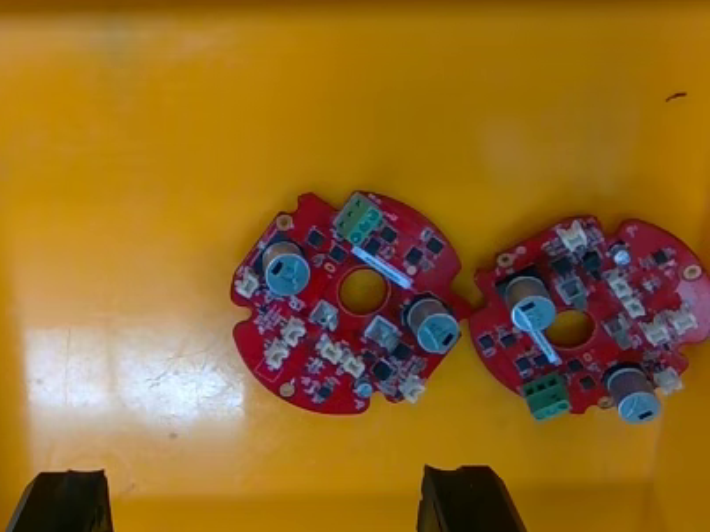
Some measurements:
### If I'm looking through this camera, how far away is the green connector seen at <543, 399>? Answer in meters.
Approximately 0.284 m

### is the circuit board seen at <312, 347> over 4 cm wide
Yes

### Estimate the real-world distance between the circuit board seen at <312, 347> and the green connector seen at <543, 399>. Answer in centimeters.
Approximately 10.1 cm

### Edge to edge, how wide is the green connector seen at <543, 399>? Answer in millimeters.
Approximately 16 mm

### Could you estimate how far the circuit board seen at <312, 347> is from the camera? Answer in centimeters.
Approximately 27.0 cm

